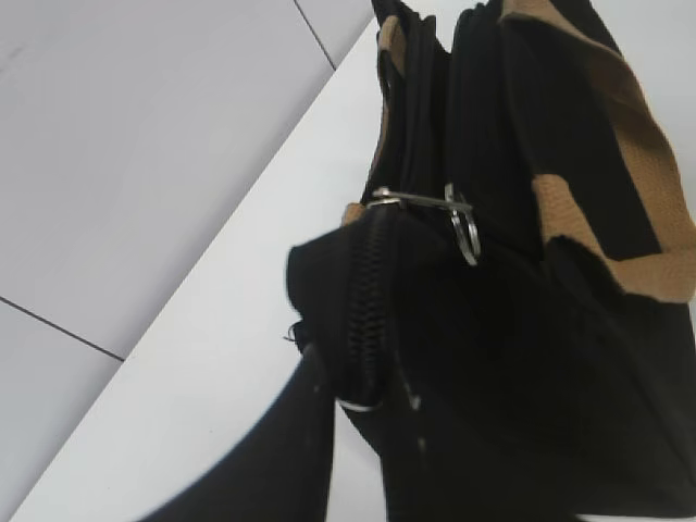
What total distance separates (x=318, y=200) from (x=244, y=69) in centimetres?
15.1

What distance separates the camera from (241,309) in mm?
489

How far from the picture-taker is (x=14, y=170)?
0.401 metres

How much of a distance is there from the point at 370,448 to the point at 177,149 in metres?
0.318

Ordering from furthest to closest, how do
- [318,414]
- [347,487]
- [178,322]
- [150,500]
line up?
[178,322] > [150,500] > [347,487] > [318,414]

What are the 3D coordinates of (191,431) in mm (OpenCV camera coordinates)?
(-128, 154, 440)

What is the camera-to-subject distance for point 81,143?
432mm

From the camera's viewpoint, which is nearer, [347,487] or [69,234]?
[347,487]

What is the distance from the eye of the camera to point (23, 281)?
1.415 ft

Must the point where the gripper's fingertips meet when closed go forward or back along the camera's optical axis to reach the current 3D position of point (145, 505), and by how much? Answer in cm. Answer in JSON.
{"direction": "forward", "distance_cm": 30.0}

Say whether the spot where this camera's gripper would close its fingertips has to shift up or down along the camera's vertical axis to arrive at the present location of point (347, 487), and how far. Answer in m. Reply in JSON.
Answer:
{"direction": "down", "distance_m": 0.130}

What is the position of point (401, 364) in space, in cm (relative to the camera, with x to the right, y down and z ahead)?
(1.1, 2.4, 10.5)

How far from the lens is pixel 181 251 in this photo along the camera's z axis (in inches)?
21.34

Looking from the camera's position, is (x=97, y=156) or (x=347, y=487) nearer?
(x=347, y=487)

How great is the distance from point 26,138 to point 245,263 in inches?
8.16

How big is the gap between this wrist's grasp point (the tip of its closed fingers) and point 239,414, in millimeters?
335

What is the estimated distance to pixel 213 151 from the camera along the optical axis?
0.536 meters

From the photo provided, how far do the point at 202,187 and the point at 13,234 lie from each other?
0.174 metres

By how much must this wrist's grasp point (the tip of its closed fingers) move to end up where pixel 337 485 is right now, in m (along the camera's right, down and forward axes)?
(-0.009, 0.130, 0.239)

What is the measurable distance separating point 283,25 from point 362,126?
0.132 metres

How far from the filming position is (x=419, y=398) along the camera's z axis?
0.092m

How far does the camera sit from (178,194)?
52.0cm

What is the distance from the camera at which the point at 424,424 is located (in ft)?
0.276

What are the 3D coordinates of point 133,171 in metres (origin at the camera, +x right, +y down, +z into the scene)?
(-0.190, -0.064, 0.476)

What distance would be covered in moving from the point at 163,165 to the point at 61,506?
30.6 cm

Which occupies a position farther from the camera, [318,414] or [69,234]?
[69,234]

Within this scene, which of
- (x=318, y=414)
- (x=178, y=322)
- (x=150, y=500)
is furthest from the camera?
(x=178, y=322)
